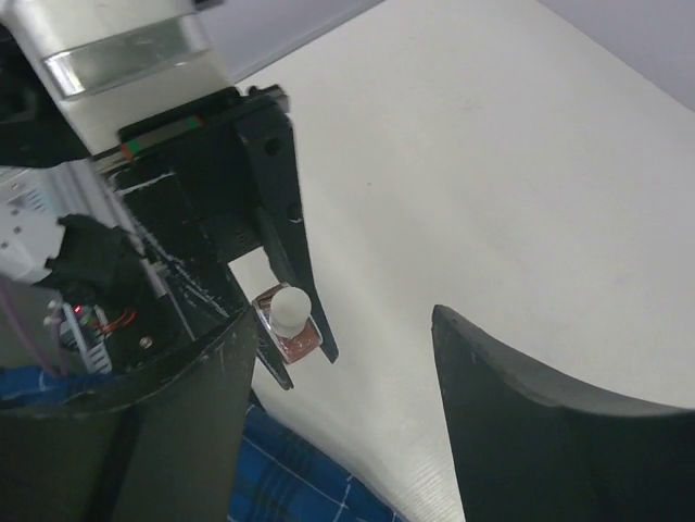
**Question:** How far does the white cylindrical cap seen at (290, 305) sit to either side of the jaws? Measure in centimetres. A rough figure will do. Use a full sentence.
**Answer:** I need to move sideways to line up with the white cylindrical cap seen at (290, 305), and the move is 2 centimetres to the left.

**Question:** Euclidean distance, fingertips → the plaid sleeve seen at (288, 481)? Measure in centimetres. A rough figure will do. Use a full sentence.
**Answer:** The separation between the fingertips and the plaid sleeve seen at (288, 481) measures 33 centimetres.

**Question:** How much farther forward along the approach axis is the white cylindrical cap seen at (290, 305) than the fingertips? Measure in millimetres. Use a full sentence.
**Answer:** To be level with the white cylindrical cap seen at (290, 305), the gripper must still advance 13 millimetres.

